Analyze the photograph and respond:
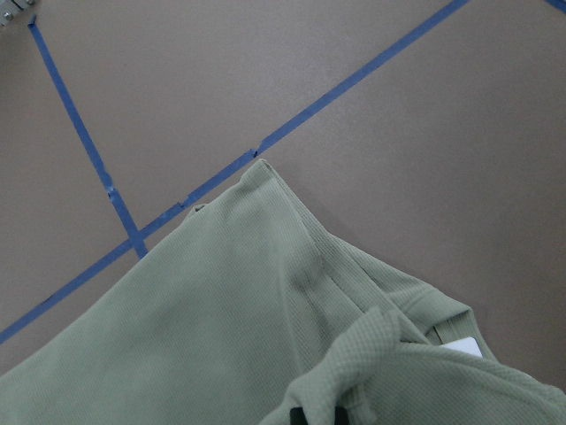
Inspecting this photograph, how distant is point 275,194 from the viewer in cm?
32.8

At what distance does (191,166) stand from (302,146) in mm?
102

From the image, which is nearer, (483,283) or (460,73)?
(483,283)

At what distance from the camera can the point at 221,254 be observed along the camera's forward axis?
322 millimetres

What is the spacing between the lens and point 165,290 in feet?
1.060

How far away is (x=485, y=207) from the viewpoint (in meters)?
0.286

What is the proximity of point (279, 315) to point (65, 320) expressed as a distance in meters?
0.187

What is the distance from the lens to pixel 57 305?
0.347m

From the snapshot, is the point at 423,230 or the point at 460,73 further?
the point at 460,73

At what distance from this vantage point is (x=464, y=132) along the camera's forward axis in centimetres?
30.9

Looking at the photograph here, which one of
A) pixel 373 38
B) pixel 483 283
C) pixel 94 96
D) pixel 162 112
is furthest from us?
pixel 94 96

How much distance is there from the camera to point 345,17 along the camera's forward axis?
37.9 centimetres

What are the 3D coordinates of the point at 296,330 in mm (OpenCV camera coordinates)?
(9, 84, 286)

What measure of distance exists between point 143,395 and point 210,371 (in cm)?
5.4

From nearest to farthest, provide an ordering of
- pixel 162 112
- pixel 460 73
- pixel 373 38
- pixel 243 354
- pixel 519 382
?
pixel 519 382 < pixel 243 354 < pixel 460 73 < pixel 373 38 < pixel 162 112

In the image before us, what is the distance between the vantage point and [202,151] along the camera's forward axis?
1.201 feet

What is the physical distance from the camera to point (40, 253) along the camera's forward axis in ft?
1.221

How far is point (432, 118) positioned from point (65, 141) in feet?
1.157

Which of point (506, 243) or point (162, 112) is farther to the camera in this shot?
point (162, 112)

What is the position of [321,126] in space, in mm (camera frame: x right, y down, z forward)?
(31, -71, 344)

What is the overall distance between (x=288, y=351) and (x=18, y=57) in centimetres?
47.5

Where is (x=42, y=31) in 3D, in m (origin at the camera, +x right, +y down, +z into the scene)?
(-0.294, -0.218, 0.495)

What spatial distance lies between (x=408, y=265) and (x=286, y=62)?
0.708 ft
